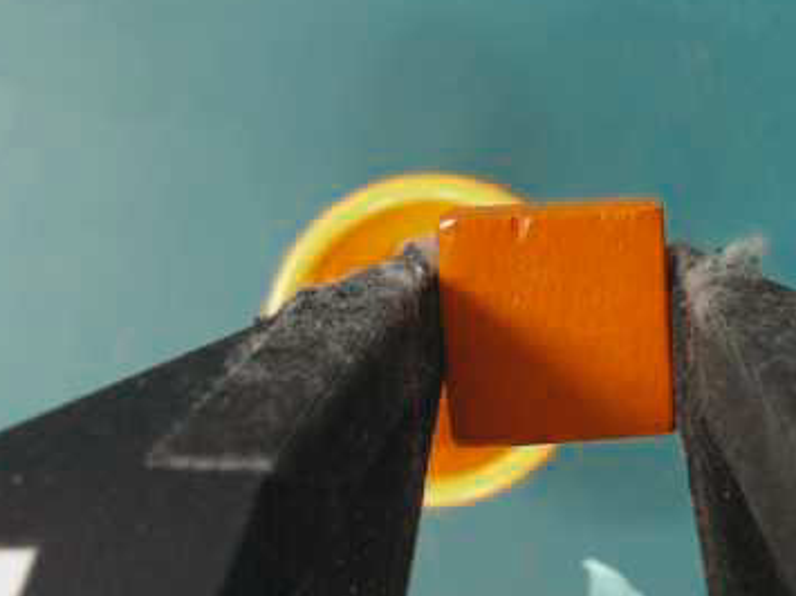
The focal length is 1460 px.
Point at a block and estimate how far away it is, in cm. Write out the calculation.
Position in the image: (554, 285)
Edge pixels: (548, 205), (562, 440)
Apparent size = √((562 − 548)² + (440 − 205)²) = 235 px
Physical size ≈ 2.5 cm
Distance = focal length × physical size / apparent size = 1460 × 2.5 / 235 = 15.5 cm
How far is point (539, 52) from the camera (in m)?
0.337
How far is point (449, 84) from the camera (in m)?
0.336
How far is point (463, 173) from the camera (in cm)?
33.4
